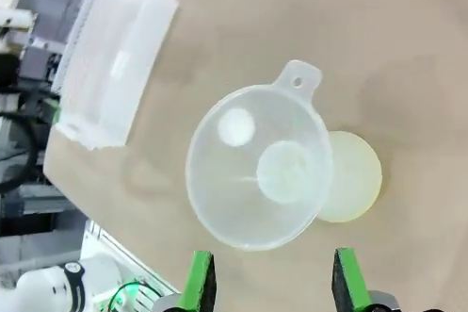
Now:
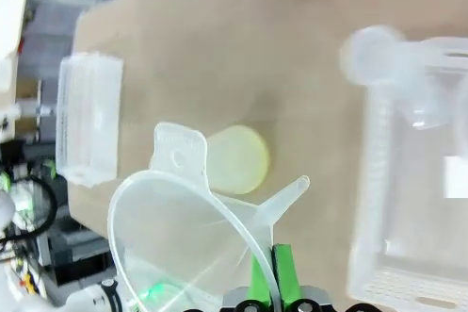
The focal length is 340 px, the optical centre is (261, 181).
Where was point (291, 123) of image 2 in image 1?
[417, 154]
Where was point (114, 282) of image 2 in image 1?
[81, 268]
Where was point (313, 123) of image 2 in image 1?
[445, 161]
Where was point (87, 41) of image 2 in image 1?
out of view
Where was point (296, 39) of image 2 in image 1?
[447, 55]
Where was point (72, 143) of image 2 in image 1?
[72, 87]
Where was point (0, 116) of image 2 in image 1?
[3, 15]
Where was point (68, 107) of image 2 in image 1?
[82, 41]
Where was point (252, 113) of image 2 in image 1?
[366, 124]
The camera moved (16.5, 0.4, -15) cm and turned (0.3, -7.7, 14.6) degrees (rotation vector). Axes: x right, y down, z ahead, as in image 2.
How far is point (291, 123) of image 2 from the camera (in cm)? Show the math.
In image 1: (417, 154)
Lens distortion: too large to triangulate
Depth by eye ≈ 48.0 cm
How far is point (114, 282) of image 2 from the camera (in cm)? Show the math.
In image 1: (81, 268)
Lens distortion: too large to triangulate
Depth by eye ≈ 89.0 cm
